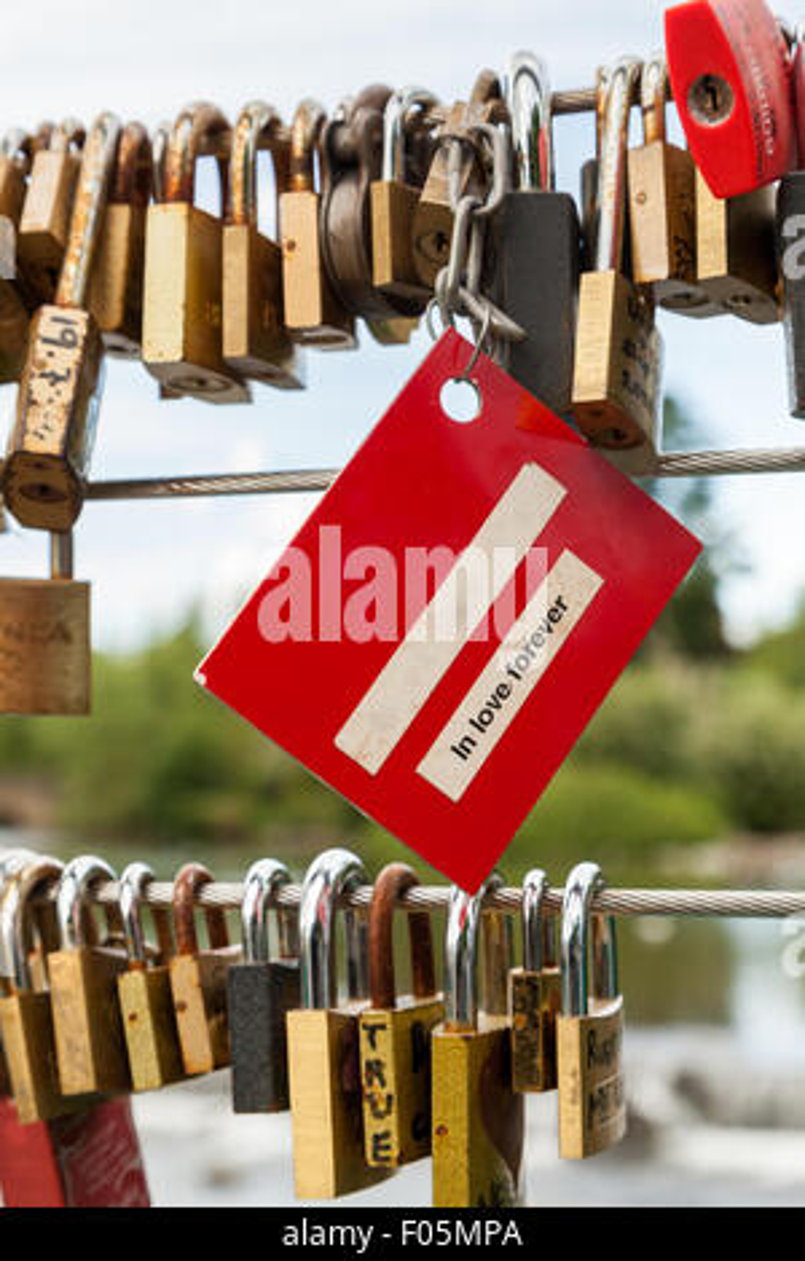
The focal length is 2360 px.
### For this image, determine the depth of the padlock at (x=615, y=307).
18.0 in

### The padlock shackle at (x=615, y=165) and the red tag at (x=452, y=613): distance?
3.9 in

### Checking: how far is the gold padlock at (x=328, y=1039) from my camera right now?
18.8 in

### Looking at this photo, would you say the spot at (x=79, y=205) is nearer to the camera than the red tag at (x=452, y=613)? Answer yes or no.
no

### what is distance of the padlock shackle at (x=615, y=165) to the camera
18.6 in

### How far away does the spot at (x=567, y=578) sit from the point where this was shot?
17.5 in

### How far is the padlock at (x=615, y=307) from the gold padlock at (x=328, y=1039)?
6.2 in

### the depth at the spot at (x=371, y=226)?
19.8 in

